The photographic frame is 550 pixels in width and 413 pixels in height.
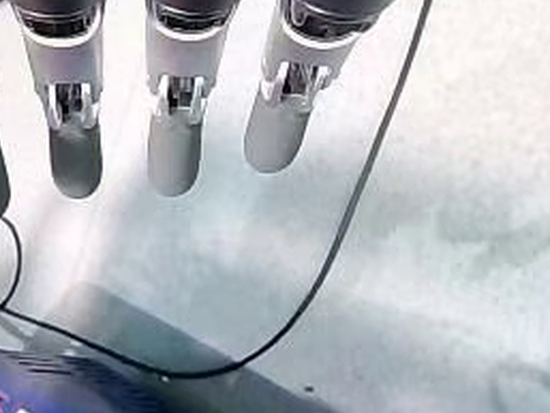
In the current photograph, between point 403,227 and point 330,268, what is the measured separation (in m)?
0.064

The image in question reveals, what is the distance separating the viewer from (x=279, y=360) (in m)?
0.594

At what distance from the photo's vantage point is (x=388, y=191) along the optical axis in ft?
1.921

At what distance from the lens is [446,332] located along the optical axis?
21.26 inches

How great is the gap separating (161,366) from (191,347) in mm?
42

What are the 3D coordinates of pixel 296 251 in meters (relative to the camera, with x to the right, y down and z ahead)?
(0.019, 0.041, 0.611)

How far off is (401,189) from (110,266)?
1.023 feet

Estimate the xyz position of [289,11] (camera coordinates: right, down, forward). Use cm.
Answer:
(0.2, -3.6, 14.5)

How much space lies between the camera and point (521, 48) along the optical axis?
566 mm

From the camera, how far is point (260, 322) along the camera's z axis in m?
0.612

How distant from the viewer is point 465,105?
574 millimetres

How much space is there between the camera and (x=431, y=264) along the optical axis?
55.7 cm

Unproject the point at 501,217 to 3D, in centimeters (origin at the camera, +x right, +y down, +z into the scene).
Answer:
(15.8, 1.4, 54.3)

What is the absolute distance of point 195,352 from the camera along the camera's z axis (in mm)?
641

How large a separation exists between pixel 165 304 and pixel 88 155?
1.706ft

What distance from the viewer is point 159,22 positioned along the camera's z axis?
0.144 meters

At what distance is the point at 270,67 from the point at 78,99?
0.144 ft

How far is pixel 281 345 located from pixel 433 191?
17.0cm
